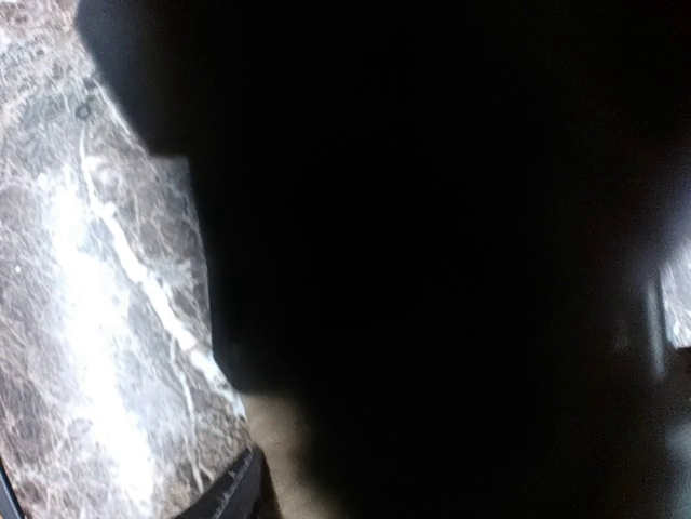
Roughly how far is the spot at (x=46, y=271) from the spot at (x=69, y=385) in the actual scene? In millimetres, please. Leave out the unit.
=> 18
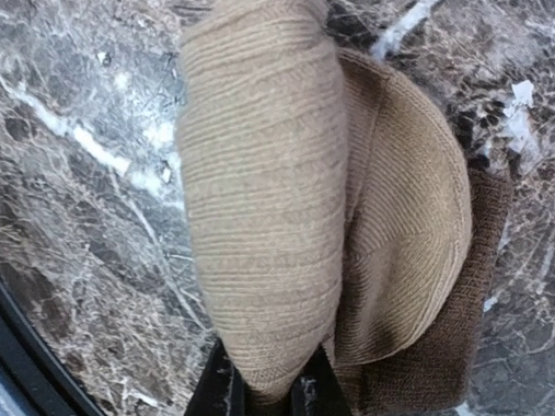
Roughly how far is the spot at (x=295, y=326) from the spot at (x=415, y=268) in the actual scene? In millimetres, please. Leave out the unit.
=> 31
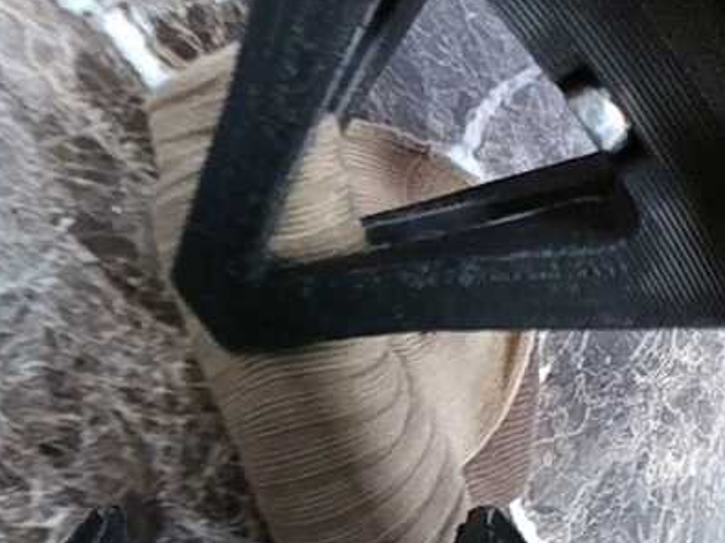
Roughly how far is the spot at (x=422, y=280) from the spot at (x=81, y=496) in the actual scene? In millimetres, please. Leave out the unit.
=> 70
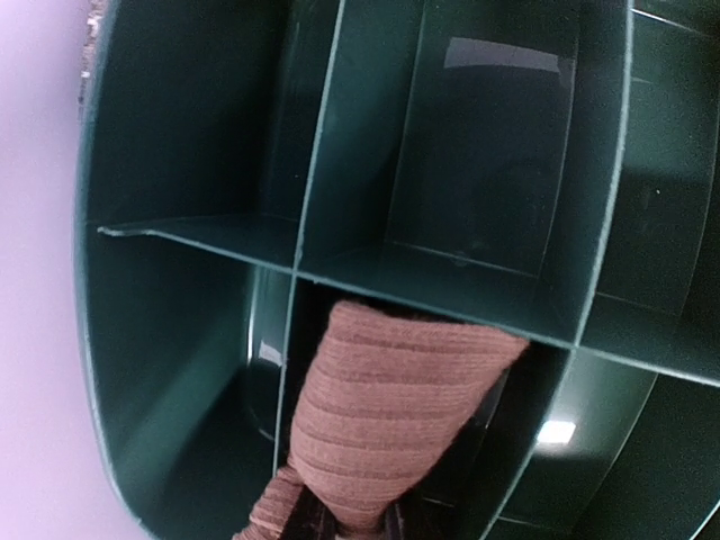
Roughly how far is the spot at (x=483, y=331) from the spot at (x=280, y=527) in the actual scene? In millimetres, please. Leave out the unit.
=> 53
